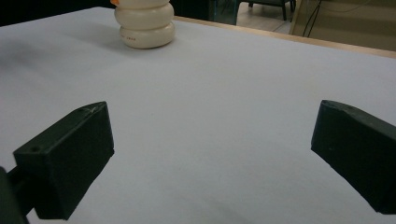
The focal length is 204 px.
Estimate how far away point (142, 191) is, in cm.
14.9
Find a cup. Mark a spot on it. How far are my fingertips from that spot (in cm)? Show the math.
Where the fingertips would meet: at (213, 123), depth ≈ 11.2 cm
Cup: at (145, 23), depth ≈ 33.0 cm
Forward = object depth − fingertip depth = 33.0 − 11.2 = 21.8 cm
Right of the fingertips ≈ -9.4 cm
Down from the fingertips ≈ -15.0 cm
Straight-line distance = √(forward² + right² + down²) = √(21.8² + (-9.4)² + (-15.0)²) = 28.1 cm
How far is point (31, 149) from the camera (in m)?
0.055
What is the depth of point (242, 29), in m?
0.505
